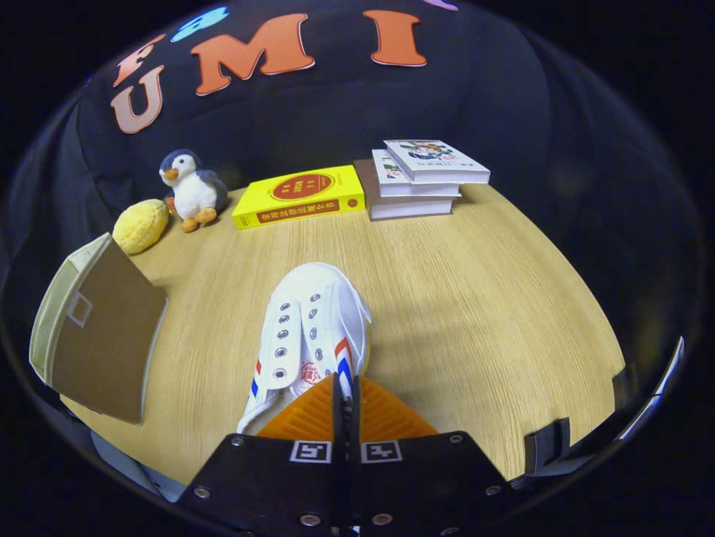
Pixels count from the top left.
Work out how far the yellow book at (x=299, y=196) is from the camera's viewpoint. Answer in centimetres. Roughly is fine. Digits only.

45

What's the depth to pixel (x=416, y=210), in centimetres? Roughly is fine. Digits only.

42

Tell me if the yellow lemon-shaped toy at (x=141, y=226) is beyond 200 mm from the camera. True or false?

True

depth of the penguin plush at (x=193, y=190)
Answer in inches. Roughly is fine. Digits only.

17

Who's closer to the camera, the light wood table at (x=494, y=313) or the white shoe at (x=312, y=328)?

white shoe

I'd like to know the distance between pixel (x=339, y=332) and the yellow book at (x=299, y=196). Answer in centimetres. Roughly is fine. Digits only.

38

